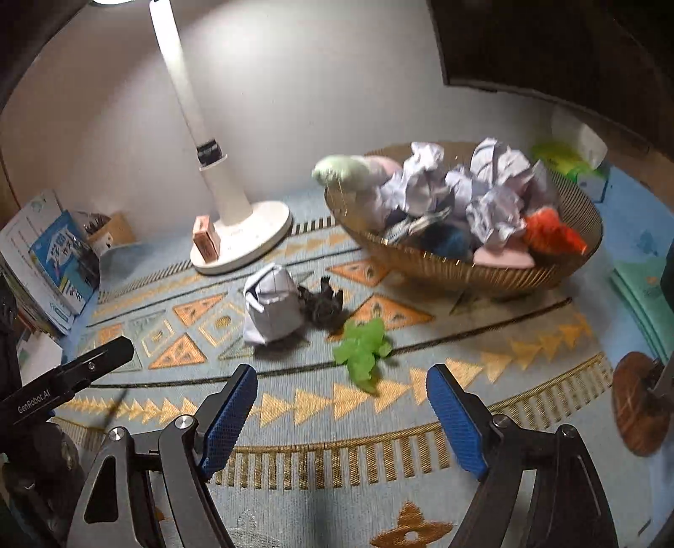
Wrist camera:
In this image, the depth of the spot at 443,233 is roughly 18 cm.
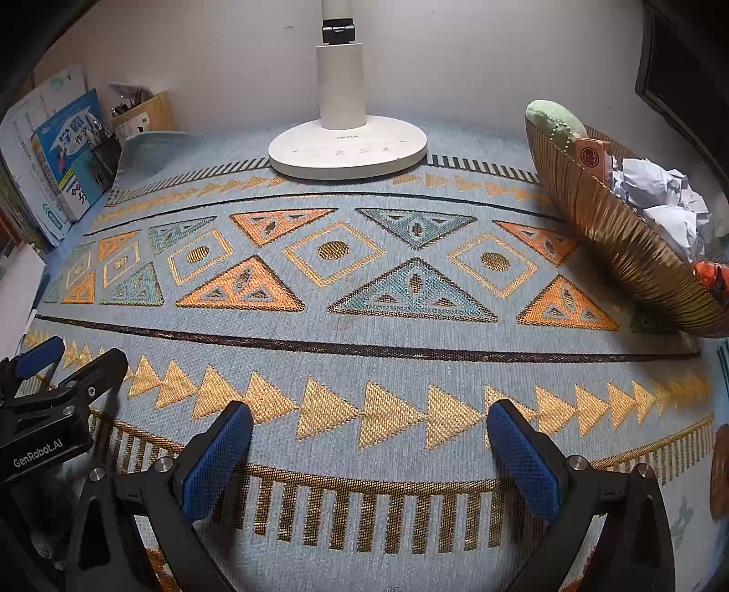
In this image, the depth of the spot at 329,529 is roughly 9 cm.
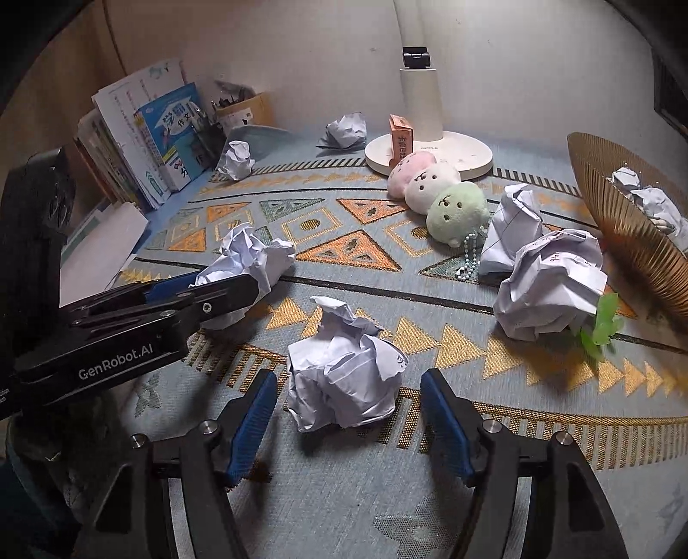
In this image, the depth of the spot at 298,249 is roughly 21 cm.
